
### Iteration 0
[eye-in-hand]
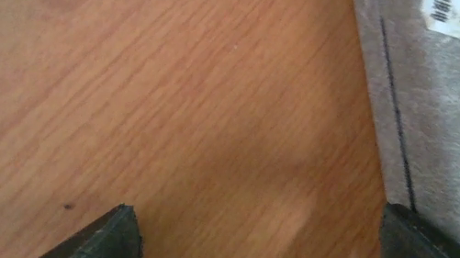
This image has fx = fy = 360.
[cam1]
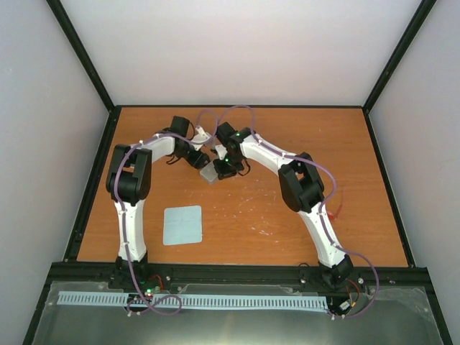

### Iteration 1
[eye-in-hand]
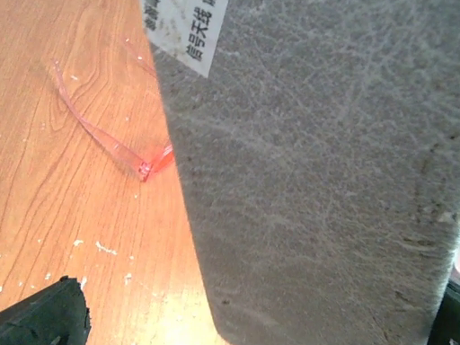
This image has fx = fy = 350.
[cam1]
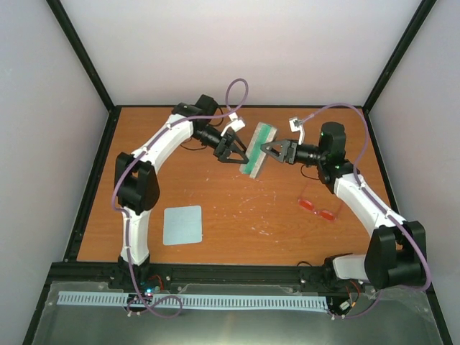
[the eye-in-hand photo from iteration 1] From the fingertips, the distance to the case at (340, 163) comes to 2 in.
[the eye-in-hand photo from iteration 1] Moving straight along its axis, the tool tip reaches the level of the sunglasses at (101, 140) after 11 in.
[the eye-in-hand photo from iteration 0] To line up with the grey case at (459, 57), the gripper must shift right.
